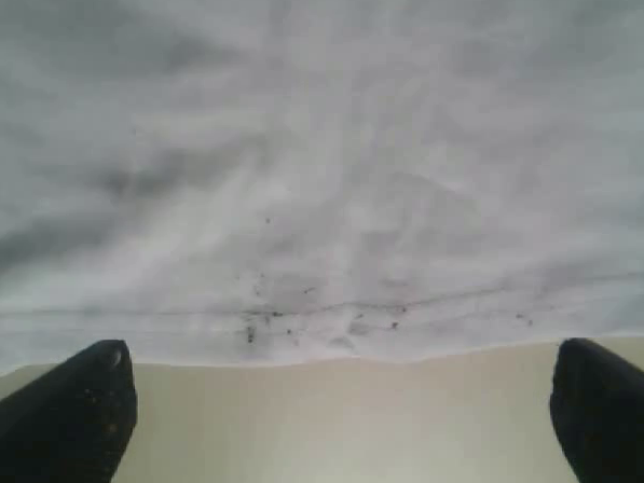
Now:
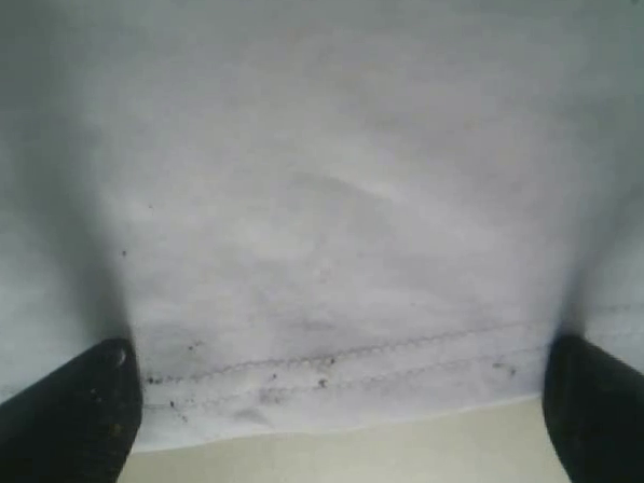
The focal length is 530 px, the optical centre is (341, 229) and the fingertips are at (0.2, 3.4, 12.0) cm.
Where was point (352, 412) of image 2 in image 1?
[413, 346]
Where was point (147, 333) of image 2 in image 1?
[275, 280]
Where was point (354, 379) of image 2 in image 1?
[417, 323]
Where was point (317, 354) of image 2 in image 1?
[393, 303]
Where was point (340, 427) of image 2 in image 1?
[404, 356]
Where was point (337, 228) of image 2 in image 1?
[419, 212]
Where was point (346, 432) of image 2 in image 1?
[408, 361]
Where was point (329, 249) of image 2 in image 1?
[413, 227]
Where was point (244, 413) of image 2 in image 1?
[337, 340]
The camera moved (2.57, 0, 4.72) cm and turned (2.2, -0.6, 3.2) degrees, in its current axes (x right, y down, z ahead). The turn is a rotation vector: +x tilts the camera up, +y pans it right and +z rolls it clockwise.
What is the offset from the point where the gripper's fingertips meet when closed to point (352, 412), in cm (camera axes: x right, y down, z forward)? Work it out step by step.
In image 1: (413, 346)
Lens distortion: small
Without the rotation = (413, 346) rotated by (-2.2, 0.6, -3.2) degrees = (426, 363)
Shift in x = 426 - 352 = 74 px
Pixels from centre = 426 - 341 = 85 px
Depth = (focal length * move right - pixels from centre * move ahead) / shift = (530 * 2.57 - 85 * 4.72) / 74 = (1362.1 - 401.2) / 74 = 960.9 / 74 = 13.0 cm
Right of the camera = (x - centre x) * depth / focal length = (352 - 341) * 13.0 / 530 = 0.3 cm
Down from the camera = (y - centre y) * depth / focal length = (412 - 229) * 13.0 / 530 = 4.5 cm
Offset = (right, down, depth) - fingertips = (0.3, 4.5, 13.0) - (0.2, 3.4, 12.0) = (0.1, 1.1, 1.0) cm
Is that point where the fingertips would close? maybe
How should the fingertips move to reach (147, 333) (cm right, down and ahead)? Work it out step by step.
In image 1: (275, 280)
Lens distortion: small
Without the rotation = (275, 280) rotated by (-2.2, 0.6, -3.2) degrees = (284, 304)
Shift in x = 284 - 147 = 137 px
Pixels from centre = 284 - 341 = -57 px
Depth = (focal length * move right - pixels from centre * move ahead) / shift = (530 * 2.57 - (-57) * 4.72) / 137 = (1362.1 - (-269.04)) / 137 = 1631.14 / 137 = 11.9 cm
Right of the camera = (x - centre x) * depth / focal length = (147 - 341) * 11.9 / 530 = -4.4 cm
Down from the camera = (y - centre y) * depth / focal length = (333 - 229) * 11.9 / 530 = 2.3 cm
Offset = (right, down, depth) - fingertips = (-4.4, 2.3, 11.9) - (0.2, 3.4, 12.0) = (-4.6, -1.1, -0.1) cm
Is that point where the fingertips would close? maybe
